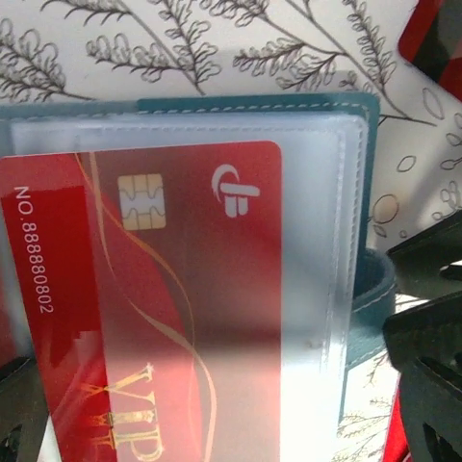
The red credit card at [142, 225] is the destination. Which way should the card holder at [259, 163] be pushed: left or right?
left

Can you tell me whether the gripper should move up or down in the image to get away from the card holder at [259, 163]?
down

